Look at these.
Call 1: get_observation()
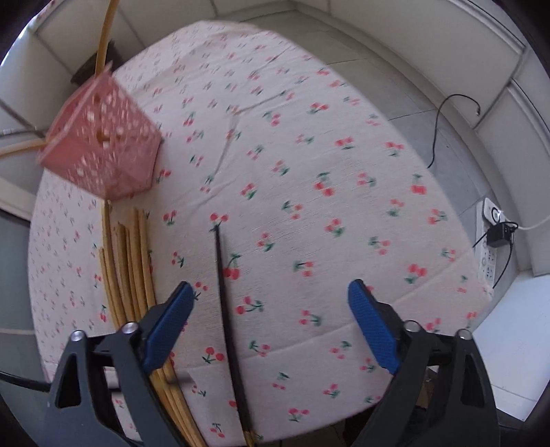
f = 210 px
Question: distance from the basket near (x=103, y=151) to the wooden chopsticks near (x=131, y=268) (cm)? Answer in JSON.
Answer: {"answer_cm": 9.8}

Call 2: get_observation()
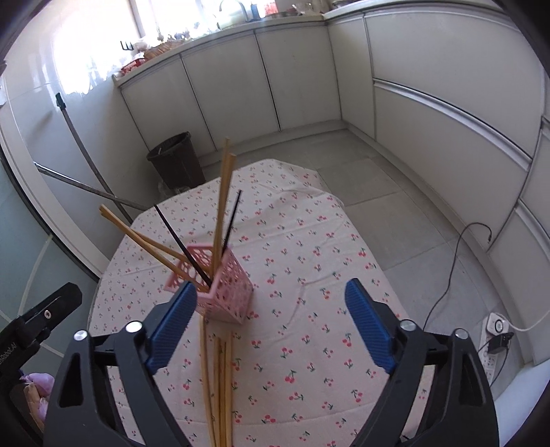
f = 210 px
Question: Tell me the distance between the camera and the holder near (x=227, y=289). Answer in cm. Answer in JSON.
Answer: {"answer_cm": 25.0}

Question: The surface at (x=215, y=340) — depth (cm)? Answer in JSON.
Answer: {"answer_cm": 26.7}

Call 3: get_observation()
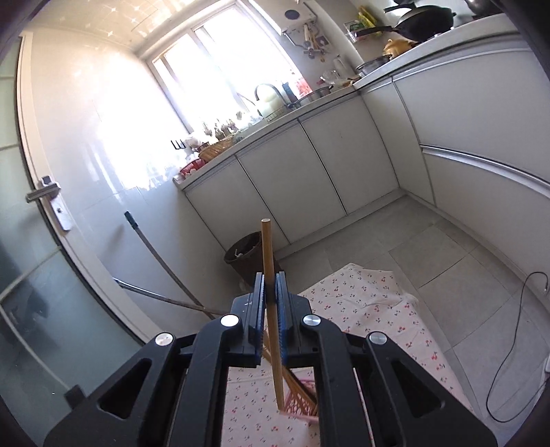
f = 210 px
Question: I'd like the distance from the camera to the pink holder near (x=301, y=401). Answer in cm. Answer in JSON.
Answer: {"answer_cm": 26.7}

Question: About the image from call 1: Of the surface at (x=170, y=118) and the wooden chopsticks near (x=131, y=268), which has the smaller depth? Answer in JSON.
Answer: {"answer": "wooden chopsticks near (x=131, y=268)"}

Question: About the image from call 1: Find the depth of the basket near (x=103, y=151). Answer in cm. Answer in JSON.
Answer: {"answer_cm": 10.7}

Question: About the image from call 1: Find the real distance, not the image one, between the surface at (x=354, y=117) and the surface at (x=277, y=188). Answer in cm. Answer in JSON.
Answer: {"answer_cm": 9.6}

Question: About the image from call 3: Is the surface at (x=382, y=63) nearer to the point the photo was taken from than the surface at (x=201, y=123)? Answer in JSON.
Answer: {"answer": true}

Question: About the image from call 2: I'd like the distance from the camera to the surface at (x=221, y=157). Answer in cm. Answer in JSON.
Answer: {"answer_cm": 123.8}

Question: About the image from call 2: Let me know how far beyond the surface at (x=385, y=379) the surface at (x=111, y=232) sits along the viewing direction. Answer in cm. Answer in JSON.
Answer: {"answer_cm": 48.6}

